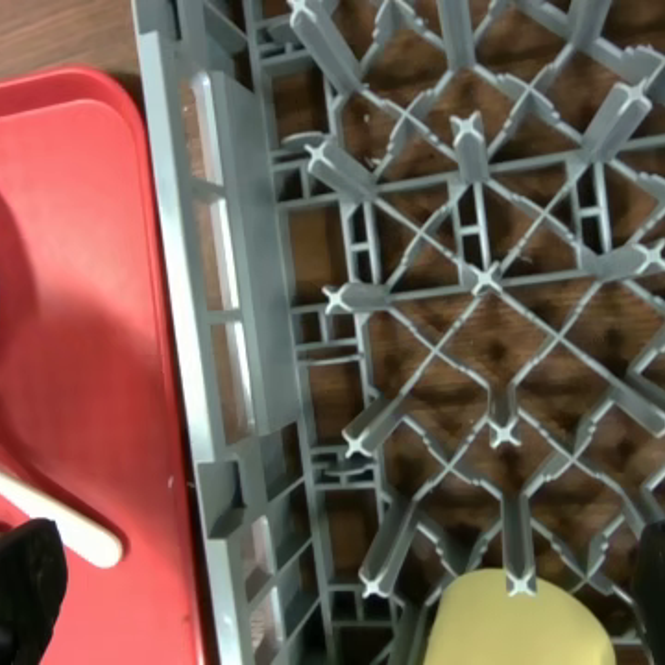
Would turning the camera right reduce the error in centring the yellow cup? Yes
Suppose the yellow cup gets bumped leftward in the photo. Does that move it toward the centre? Yes
